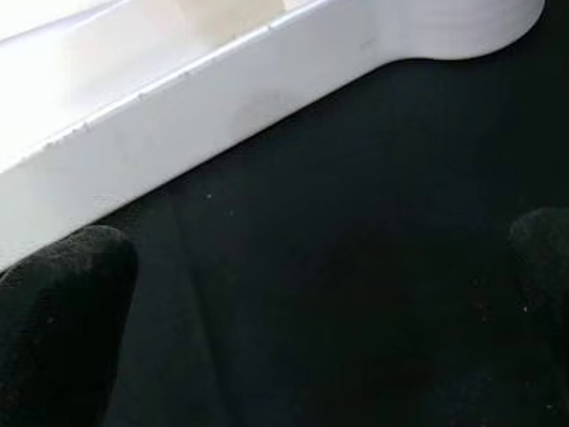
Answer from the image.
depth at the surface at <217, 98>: 7.1 in
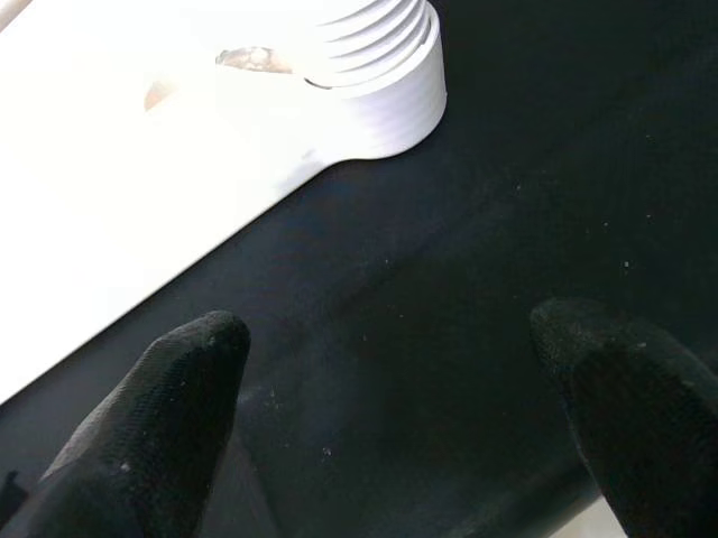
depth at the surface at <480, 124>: 7.2 in
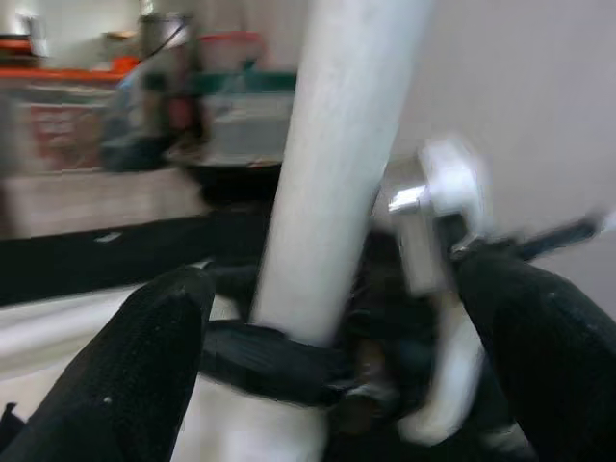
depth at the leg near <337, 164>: 5.5 in
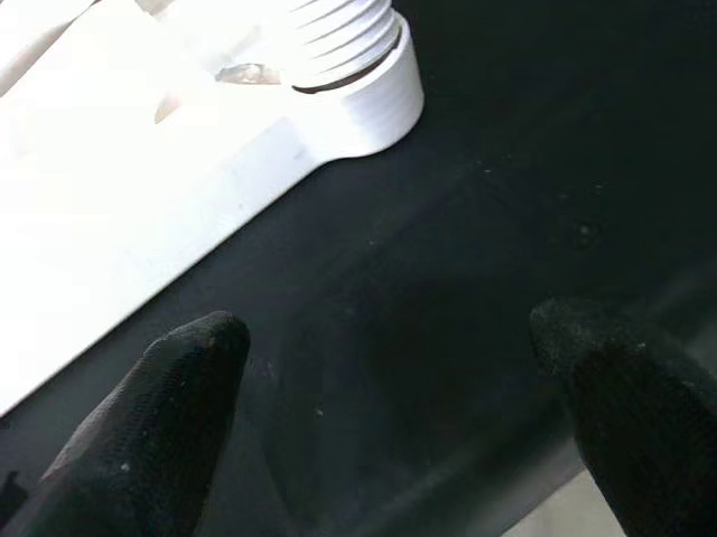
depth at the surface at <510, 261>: 6.0 in
